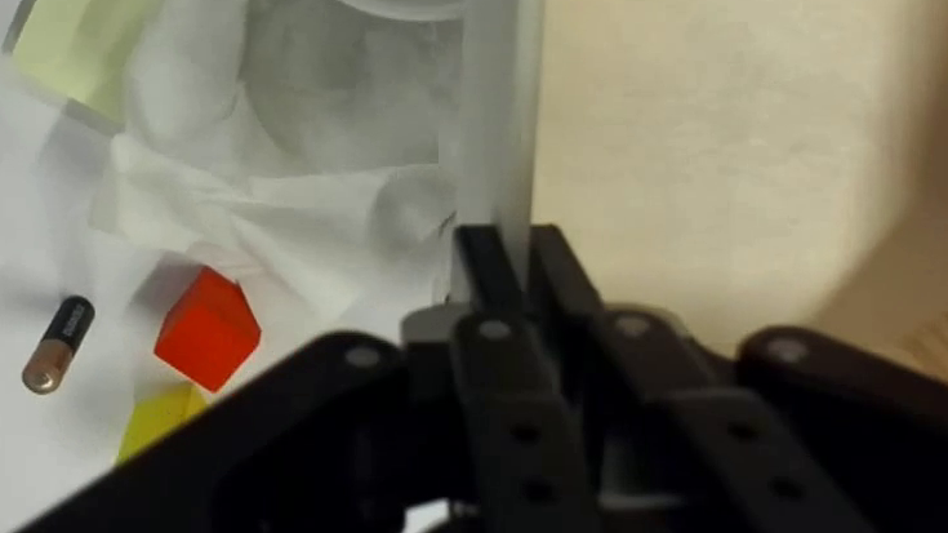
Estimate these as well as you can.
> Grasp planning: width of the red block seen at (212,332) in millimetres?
32
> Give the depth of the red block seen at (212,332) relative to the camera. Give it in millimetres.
339
